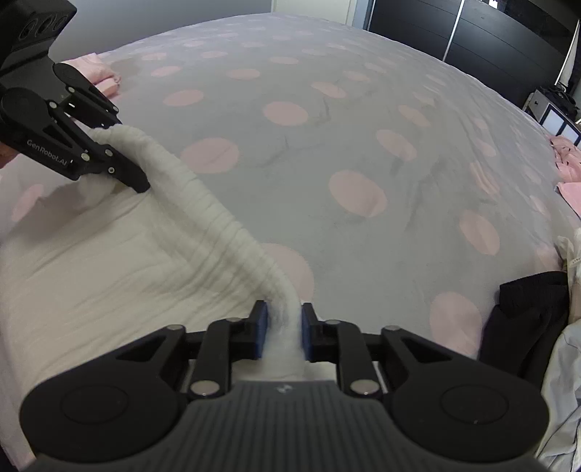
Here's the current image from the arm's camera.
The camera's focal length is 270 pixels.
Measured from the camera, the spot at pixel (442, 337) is 21 centimetres away.
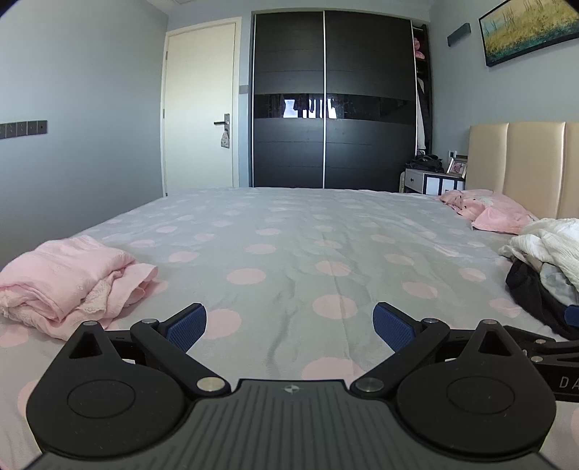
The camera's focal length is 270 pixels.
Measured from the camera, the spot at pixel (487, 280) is 48 centimetres away.
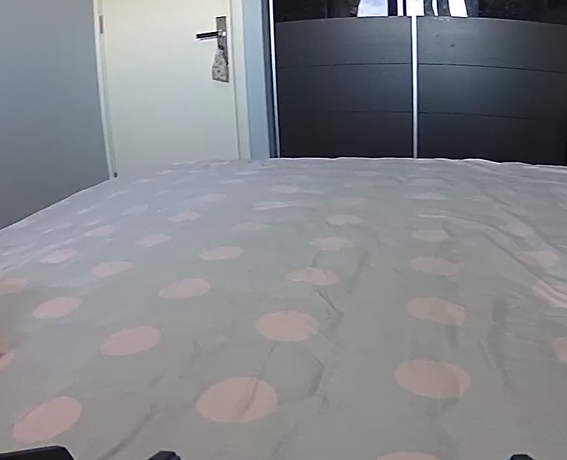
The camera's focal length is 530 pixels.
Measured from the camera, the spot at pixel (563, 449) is 35 centimetres away.
